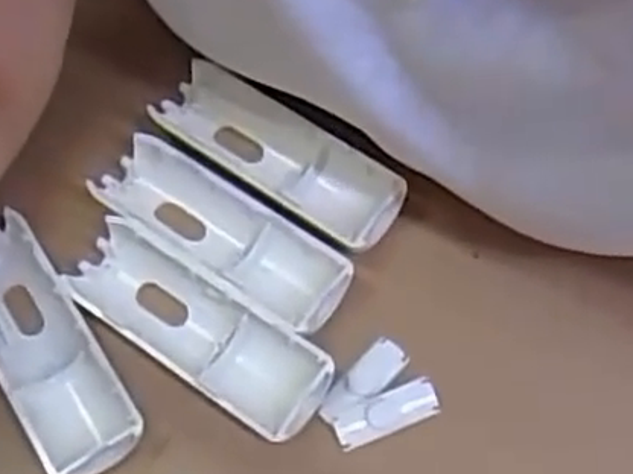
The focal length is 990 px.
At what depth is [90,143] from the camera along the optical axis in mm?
378

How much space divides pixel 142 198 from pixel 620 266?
0.583 feet

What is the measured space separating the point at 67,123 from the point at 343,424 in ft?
0.511

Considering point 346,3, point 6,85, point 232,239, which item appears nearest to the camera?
point 346,3

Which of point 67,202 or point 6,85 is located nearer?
point 6,85

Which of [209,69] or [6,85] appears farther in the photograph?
[209,69]

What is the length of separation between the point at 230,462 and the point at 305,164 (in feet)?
0.368

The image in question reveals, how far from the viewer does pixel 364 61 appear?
0.280 metres

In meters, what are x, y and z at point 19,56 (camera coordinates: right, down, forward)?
(-0.097, -0.059, 0.321)

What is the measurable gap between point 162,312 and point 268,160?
70 mm

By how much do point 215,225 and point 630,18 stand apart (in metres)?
0.178

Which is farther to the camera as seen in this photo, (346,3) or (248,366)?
(248,366)

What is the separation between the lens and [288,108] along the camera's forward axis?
0.366 metres

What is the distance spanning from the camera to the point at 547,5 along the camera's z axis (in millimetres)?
234

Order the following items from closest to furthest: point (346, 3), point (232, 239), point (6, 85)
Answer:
point (346, 3)
point (6, 85)
point (232, 239)

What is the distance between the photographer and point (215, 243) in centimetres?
35.6

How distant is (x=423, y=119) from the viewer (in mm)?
288

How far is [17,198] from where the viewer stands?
359 millimetres

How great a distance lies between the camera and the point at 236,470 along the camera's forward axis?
32.3cm

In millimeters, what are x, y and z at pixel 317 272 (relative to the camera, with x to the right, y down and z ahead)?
(0, 12, 345)

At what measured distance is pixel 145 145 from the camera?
362 millimetres

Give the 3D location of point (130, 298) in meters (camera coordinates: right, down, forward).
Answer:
(-0.066, 0.022, 0.351)

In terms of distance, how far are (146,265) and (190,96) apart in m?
0.071
